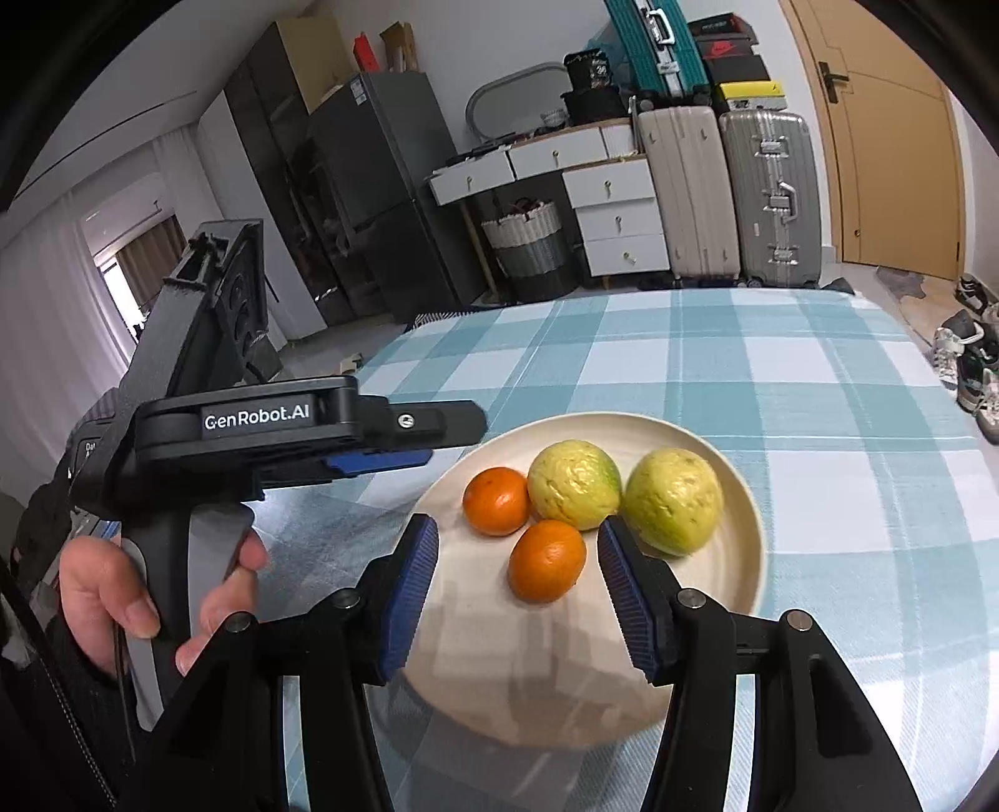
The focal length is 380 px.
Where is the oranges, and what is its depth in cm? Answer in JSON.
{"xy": [497, 501], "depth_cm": 21.1}
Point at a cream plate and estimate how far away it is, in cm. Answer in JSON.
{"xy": [562, 700], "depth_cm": 14.1}
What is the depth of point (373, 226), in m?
1.780
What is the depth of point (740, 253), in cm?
121.9
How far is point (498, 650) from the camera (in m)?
0.170
